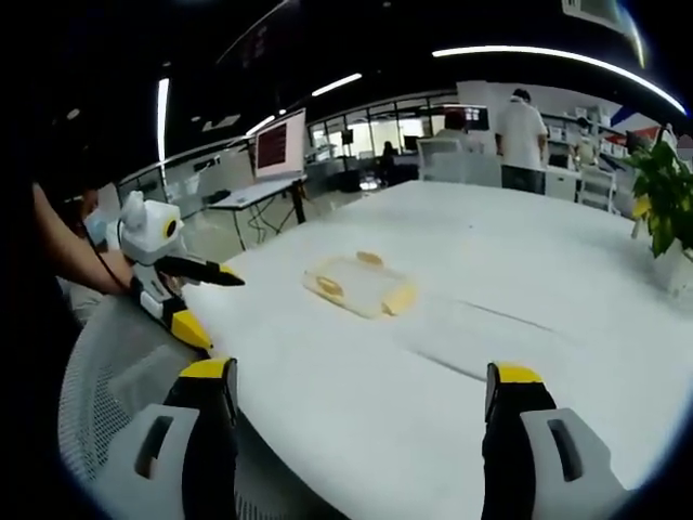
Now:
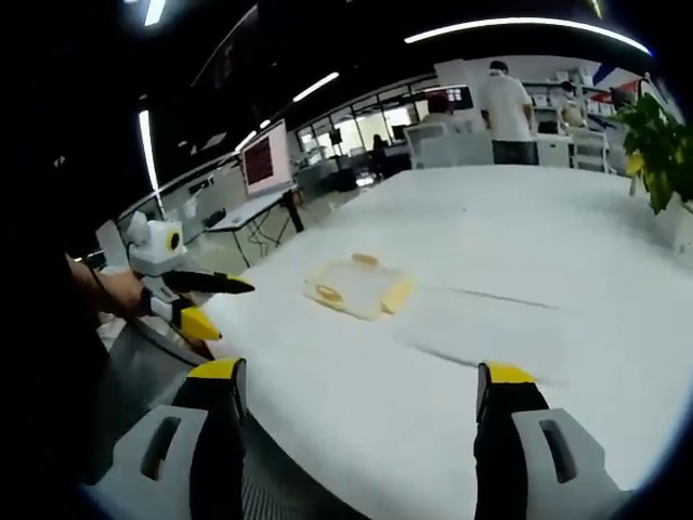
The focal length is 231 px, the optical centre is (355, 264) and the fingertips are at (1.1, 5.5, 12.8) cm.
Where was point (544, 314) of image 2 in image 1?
[544, 336]
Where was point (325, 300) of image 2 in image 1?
[325, 293]
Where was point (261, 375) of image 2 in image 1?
[251, 366]
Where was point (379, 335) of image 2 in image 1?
[380, 335]
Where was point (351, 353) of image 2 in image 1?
[349, 350]
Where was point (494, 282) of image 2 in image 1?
[497, 298]
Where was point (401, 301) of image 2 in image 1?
[405, 305]
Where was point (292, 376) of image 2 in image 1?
[285, 369]
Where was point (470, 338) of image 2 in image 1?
[473, 349]
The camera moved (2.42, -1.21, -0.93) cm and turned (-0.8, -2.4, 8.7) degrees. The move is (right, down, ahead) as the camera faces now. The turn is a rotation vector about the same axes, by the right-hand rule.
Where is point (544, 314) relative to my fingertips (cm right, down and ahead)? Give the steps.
Same point in image 1: (544, 336)
Lens distortion: too large to triangulate
Depth by eye ≈ 20.6 cm
Right of the camera ≈ 23.1 cm
Down from the camera ≈ 6.2 cm
Offset = (right, down, depth) - fingertips = (23.1, 6.2, 20.6) - (1.1, 5.5, 12.8) = (22.0, 0.7, 7.8) cm
Is that point where the fingertips would close? no
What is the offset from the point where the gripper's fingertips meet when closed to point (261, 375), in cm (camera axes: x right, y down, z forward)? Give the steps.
Same point in image 1: (251, 366)
Lens distortion: too large to triangulate
Depth by eye ≈ 27.3 cm
Right of the camera ≈ -13.0 cm
Down from the camera ≈ 15.4 cm
Offset = (right, down, depth) - fingertips = (-13.0, 15.4, 27.3) - (1.1, 5.5, 12.8) = (-14.1, 9.9, 14.5) cm
Is that point where the fingertips would close? no
